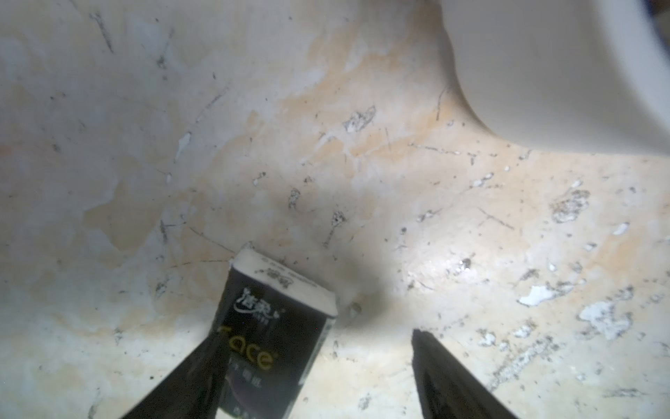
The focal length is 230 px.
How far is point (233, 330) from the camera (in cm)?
9.4
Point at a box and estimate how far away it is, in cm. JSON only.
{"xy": [275, 313], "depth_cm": 9.2}
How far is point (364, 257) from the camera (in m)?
0.11
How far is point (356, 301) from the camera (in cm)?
11.4
